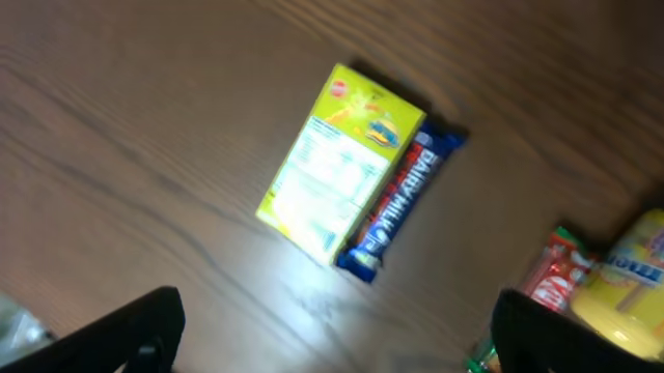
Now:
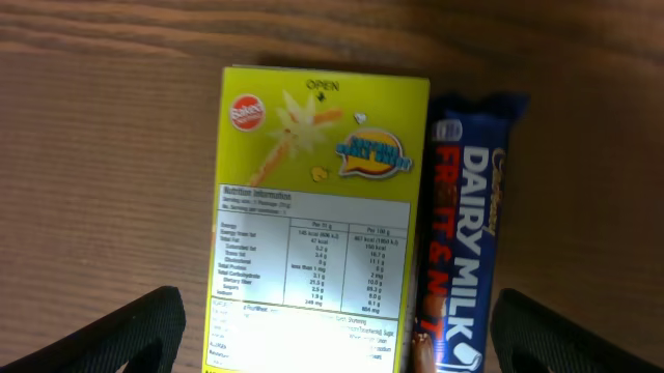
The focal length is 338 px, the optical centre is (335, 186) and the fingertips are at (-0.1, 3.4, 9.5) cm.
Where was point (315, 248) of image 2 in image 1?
[340, 161]
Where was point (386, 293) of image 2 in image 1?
[360, 194]
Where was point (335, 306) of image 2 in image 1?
[337, 190]
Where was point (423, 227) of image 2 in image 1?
[391, 175]
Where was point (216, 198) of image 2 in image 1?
[307, 119]
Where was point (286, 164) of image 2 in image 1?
[345, 119]
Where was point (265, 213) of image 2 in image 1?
[326, 136]
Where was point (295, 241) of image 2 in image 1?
[333, 155]
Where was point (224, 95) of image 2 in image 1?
[331, 76]
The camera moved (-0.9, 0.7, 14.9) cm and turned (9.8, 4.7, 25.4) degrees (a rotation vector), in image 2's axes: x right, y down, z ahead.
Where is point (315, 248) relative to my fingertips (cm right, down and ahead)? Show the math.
In image 1: (340, 161)
Lens distortion: small
Corrected for the turn = (340, 161) rotated by (-9.8, -4.7, -25.4) degrees = (314, 223)
Disparity in y = 223 - 248 = -25 px
Pixels from centre = 223 - 186 = 37 px
Depth = (focal length * move down - pixels from centre * move ahead) / disparity = (338 * 0.7 - 37 * 14.9) / (-25) = (236.6 - 551.3) / (-25) = -314.7 / (-25) = 12.6 cm
Right of the camera = (x - centre x) * depth / focal length = (315 - 335) * 12.6 / 338 = -0.7 cm
Down from the camera = (y - centre y) * depth / focal length = (248 - 186) * 12.6 / 338 = 2.3 cm
From the fingertips = (right, down, depth) - fingertips = (-0.7, 2.3, 12.6) - (-0.1, 3.4, 9.5) = (-0.6, -1.1, 3.1) cm
If I closed now, would that point be between the fingertips? no
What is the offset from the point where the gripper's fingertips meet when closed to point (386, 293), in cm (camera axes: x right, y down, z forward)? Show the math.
In image 1: (360, 194)
Lens distortion: small
Corrected for the turn = (360, 194) rotated by (-9.8, -4.7, -25.4) degrees = (347, 245)
Disparity in y = 245 - 293 = -48 px
Pixels from centre = 245 - 186 = 59 px
Depth = (focal length * move down - pixels from centre * move ahead) / disparity = (338 * 0.7 - 59 * 14.9) / (-48) = (236.6 - 879.1) / (-48) = -642.5 / (-48) = 13.4 cm
Right of the camera = (x - centre x) * depth / focal length = (386 - 335) * 13.4 / 338 = 2.0 cm
Down from the camera = (y - centre y) * depth / focal length = (293 - 186) * 13.4 / 338 = 4.2 cm
From the fingertips = (right, down, depth) - fingertips = (2.0, 4.2, 13.4) - (-0.1, 3.4, 9.5) = (2.1, 0.8, 3.9) cm
If I closed now, would that point be between the fingertips? no
